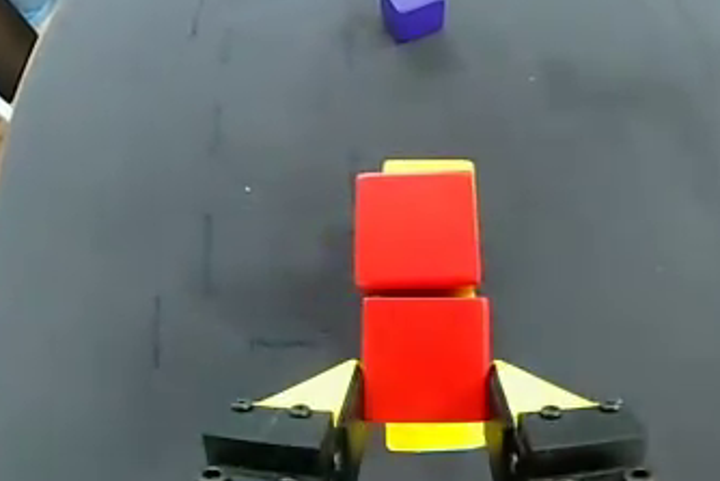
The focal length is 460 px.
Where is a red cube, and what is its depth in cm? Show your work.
Location: (425, 346)
Edge pixels: (361, 360), (490, 360)
Size in the image = 490 - 361 = 129 px
Physical size: about 3.0 cm
Depth = focal length * physical size / size in the image = 460 * 3.0 / 129 = 10.7 cm
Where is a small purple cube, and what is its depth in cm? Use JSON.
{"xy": [410, 1], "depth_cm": 25.7}
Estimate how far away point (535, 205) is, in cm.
24.5
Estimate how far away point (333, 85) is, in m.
0.270
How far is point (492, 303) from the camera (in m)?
0.227
